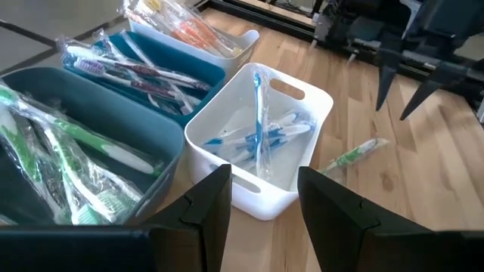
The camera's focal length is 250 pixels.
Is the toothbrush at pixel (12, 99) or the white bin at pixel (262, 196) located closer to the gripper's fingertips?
The white bin.

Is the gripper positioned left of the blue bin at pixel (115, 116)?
No.

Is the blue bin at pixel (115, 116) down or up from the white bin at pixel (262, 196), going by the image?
Up.

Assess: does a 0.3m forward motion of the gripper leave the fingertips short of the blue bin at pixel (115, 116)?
No.

